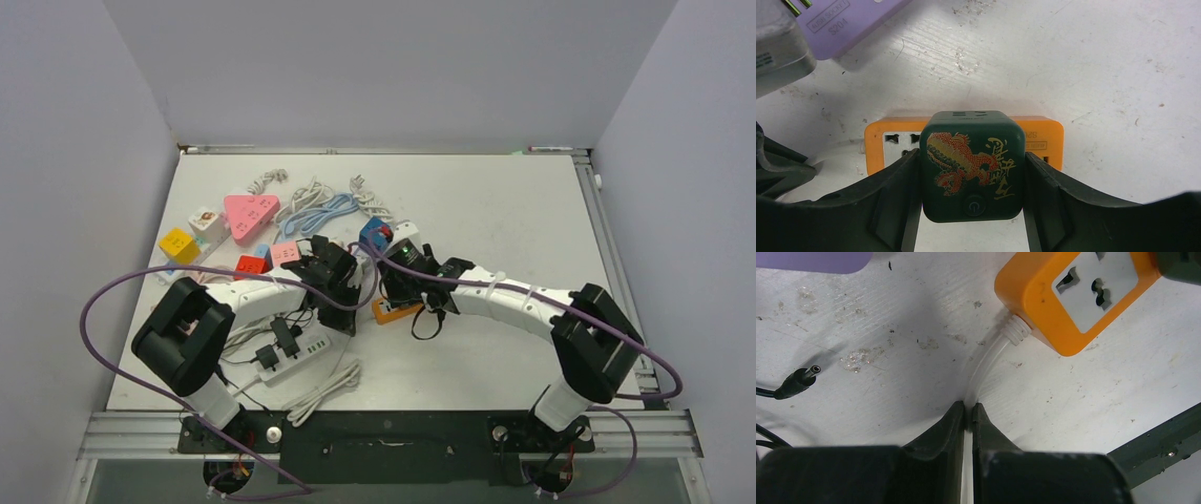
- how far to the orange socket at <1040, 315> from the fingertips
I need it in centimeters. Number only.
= 7.6
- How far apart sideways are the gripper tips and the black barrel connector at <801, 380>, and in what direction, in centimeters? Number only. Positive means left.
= +6.7
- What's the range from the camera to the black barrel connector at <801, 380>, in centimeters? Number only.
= 9.2
